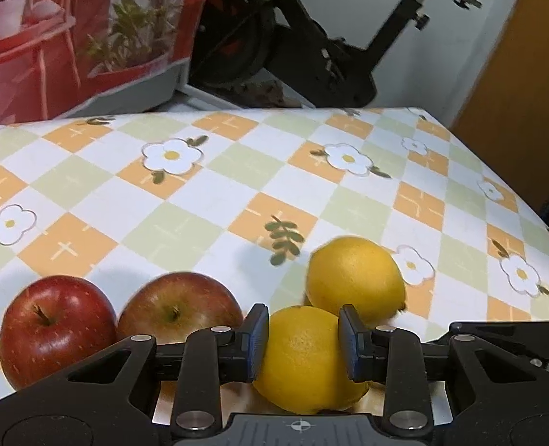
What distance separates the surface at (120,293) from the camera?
21.5 centimeters.
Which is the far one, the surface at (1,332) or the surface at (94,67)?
The surface at (94,67).
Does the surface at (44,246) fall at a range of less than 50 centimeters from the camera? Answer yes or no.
Yes.
